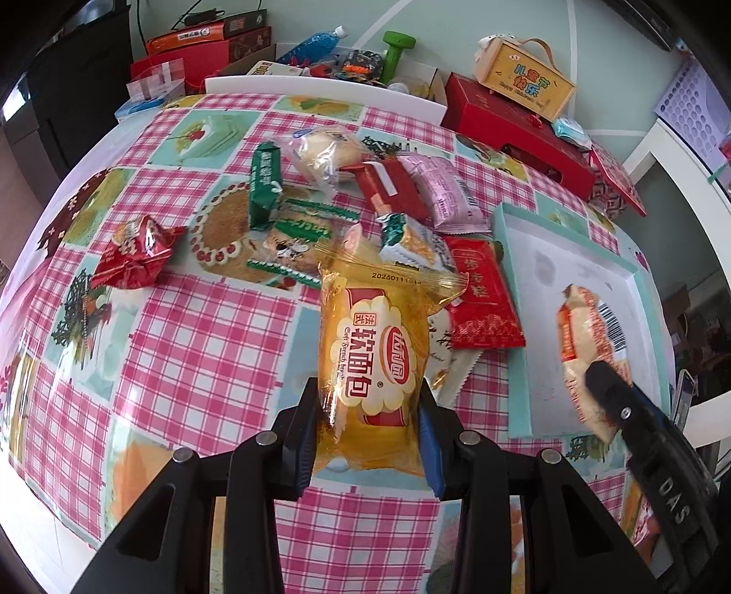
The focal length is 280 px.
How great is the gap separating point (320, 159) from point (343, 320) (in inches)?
6.64

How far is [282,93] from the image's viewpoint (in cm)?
29.8

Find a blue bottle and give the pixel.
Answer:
[315,43]

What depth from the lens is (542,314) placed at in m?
0.230

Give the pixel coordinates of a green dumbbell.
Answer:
[395, 53]

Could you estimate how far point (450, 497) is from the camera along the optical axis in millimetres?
64

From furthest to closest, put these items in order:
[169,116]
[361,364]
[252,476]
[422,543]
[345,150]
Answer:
[169,116] → [345,150] → [422,543] → [361,364] → [252,476]

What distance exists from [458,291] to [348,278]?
0.054 m

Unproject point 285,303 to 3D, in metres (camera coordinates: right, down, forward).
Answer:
(-0.056, -0.008, 0.193)

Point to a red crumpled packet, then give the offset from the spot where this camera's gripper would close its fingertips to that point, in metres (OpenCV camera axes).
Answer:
[137,257], offset (-0.157, -0.074, 0.014)

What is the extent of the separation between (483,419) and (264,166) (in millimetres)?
256

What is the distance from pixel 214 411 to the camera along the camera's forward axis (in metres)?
0.153

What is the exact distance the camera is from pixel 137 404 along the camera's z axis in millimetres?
140

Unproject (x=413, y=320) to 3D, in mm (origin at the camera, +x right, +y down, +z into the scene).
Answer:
(19, 3, 107)

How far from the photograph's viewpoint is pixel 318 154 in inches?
8.03

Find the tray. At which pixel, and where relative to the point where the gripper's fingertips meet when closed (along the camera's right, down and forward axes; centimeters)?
[542,342], offset (16.2, -0.8, 8.7)

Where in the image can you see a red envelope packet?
(479,292)

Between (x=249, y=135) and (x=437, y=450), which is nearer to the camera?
(x=437, y=450)

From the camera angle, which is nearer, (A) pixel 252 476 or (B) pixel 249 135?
(A) pixel 252 476

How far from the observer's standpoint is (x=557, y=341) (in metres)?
0.221

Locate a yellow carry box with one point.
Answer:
[526,72]

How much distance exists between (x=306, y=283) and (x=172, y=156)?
0.813 feet

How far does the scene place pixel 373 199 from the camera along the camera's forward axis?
0.218 m
